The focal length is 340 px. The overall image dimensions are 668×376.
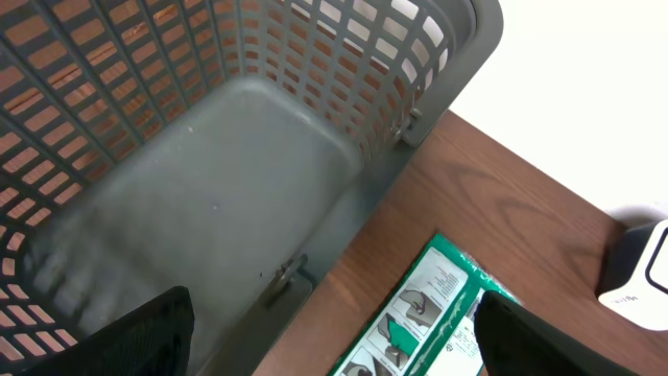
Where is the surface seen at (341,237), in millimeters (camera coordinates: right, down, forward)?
(3, 26, 179)

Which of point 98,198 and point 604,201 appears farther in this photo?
point 604,201

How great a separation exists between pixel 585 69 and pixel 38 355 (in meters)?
0.622

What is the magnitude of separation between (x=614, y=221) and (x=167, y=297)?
0.649 m

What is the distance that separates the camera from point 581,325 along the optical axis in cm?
44.6

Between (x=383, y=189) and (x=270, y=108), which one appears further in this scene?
(x=270, y=108)

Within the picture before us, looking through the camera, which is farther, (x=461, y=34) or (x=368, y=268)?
(x=368, y=268)

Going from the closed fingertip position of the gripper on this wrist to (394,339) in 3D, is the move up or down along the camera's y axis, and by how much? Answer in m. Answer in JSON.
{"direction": "down", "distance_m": 0.141}

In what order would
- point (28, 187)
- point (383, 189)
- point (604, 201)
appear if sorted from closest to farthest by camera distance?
1. point (383, 189)
2. point (28, 187)
3. point (604, 201)

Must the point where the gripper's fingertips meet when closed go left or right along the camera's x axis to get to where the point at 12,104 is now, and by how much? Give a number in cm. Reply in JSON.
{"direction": "left", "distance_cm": 25.6}

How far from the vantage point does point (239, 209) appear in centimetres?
43.2

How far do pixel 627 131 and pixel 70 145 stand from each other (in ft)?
2.106

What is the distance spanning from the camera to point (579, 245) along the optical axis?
1.629 feet

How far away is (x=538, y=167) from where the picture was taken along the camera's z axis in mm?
545

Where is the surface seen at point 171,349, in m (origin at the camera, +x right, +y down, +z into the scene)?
(-0.042, 0.040, 0.084)

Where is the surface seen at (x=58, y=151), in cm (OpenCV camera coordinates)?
(-27.1, -3.6, 32.6)

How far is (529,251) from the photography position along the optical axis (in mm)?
480

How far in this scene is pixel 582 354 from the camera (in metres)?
0.061

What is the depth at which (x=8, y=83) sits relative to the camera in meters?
0.255

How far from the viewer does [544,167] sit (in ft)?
1.769

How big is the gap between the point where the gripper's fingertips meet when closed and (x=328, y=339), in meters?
0.328

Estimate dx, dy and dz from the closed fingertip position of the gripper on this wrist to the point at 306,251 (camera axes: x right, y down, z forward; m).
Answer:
(-0.015, -0.002, 0.079)

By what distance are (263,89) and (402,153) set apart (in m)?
0.353

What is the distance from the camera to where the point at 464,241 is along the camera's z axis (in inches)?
18.48

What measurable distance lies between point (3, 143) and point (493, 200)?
22.04 inches

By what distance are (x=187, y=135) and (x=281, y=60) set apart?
0.162m

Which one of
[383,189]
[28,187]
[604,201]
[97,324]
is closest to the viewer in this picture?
[383,189]
